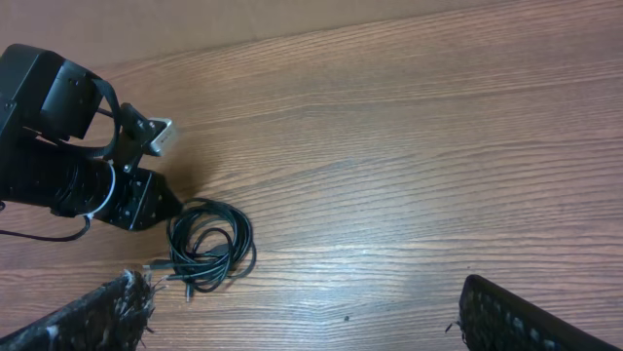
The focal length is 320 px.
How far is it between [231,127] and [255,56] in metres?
0.146

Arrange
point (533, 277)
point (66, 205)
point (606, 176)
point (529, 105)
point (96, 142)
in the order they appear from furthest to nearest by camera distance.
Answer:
point (96, 142) > point (529, 105) > point (606, 176) > point (533, 277) > point (66, 205)

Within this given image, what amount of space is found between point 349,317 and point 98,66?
2.120 feet

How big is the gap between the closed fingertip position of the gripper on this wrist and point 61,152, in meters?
0.295

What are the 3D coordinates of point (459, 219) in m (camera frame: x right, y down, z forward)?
(0.196, 0.059, 0.409)

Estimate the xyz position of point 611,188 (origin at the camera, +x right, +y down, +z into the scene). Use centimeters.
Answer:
(38.2, 1.8, 39.5)

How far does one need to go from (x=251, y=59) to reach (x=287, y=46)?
2.70 inches

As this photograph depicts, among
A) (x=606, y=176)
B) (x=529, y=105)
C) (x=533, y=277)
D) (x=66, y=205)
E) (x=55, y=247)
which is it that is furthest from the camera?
(x=55, y=247)

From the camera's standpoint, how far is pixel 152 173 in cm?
34.0

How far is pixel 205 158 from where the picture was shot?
19.80 inches

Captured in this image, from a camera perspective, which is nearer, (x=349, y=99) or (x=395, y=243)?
(x=395, y=243)

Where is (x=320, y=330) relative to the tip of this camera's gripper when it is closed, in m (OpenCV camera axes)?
(0.015, 0.157, 0.293)

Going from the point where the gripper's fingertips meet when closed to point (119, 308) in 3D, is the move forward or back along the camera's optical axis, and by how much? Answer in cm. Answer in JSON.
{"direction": "back", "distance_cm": 1.7}

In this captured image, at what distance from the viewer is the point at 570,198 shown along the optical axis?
1.305 feet

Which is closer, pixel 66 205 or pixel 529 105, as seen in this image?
pixel 66 205

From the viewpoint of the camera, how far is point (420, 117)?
47.1 centimetres

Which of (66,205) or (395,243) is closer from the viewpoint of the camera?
(66,205)

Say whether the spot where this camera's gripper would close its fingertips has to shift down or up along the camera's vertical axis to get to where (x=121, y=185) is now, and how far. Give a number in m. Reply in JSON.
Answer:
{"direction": "up", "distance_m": 0.023}

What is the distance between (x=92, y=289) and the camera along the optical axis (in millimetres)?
452

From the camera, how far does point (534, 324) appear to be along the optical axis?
66mm

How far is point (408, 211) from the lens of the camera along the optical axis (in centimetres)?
42.4

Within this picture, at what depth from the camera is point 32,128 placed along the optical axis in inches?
9.91

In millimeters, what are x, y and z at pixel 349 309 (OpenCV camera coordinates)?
(51, 168, 391)

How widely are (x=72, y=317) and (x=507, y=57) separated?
1.935ft

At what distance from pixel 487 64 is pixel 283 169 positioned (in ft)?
1.158

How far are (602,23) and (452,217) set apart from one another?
0.394 meters

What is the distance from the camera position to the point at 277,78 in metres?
0.538
